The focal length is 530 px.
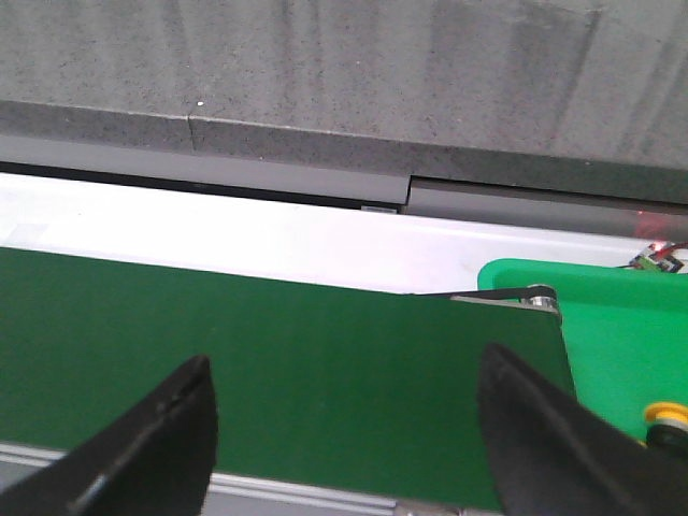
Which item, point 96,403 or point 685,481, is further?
point 96,403

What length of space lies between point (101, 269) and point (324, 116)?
0.843 feet

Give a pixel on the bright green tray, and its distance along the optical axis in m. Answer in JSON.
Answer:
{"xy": [602, 324], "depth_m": 0.466}

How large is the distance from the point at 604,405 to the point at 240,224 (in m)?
0.365

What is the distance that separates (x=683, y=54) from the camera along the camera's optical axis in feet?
2.341

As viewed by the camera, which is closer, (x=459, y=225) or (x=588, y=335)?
(x=588, y=335)

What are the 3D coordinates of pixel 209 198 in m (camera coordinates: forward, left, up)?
(0.574, 0.142, 0.051)

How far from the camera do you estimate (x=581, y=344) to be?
450 millimetres

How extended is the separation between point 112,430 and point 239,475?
9.11 inches

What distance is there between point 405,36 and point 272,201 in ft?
1.013

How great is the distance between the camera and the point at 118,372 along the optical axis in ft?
1.095

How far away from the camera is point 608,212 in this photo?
55.7 cm

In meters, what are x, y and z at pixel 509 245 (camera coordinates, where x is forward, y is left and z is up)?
(0.544, -0.173, 0.000)

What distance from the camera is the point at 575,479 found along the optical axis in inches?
2.82

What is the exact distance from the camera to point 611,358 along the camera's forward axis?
1.448ft

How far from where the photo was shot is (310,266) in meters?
0.507

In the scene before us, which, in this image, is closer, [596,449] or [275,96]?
[596,449]

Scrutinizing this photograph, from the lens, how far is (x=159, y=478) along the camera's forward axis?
82 mm
